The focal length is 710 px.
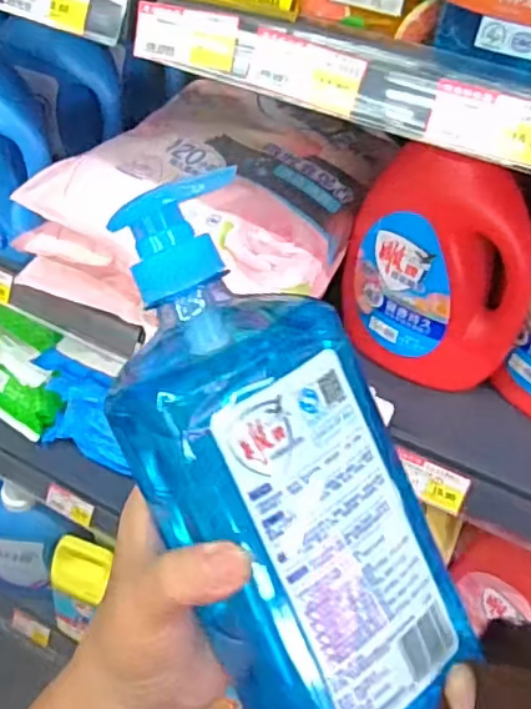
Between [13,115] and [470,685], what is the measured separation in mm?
653

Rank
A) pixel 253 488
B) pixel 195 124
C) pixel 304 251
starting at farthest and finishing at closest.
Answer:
pixel 195 124
pixel 304 251
pixel 253 488

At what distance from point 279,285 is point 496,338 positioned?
0.21 m

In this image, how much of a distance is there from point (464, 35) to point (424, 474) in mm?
407

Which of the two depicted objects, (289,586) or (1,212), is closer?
(289,586)

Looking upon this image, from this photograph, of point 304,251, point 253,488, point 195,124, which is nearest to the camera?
point 253,488

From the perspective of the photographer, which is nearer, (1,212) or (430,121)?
(430,121)

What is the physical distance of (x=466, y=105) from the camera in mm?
437

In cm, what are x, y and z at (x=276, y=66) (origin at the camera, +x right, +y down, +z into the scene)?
(0.7, -19.7, 47.3)

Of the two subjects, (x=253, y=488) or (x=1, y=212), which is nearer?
(x=253, y=488)

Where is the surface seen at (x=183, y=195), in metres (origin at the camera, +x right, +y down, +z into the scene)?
(-0.032, -0.063, 0.276)

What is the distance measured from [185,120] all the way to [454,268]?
31.6 cm

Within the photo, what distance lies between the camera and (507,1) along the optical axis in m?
0.40

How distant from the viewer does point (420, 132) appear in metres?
0.45

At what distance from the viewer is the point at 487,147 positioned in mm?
444

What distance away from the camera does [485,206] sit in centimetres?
60.2

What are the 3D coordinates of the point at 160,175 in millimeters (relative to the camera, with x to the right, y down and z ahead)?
(-103, -175, 679)

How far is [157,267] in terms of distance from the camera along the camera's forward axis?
10.81 inches

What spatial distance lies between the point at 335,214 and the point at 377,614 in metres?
0.48

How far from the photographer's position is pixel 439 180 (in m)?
0.60

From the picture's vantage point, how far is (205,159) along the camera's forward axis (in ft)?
2.27

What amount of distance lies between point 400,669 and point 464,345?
0.46m

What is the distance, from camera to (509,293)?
0.65m
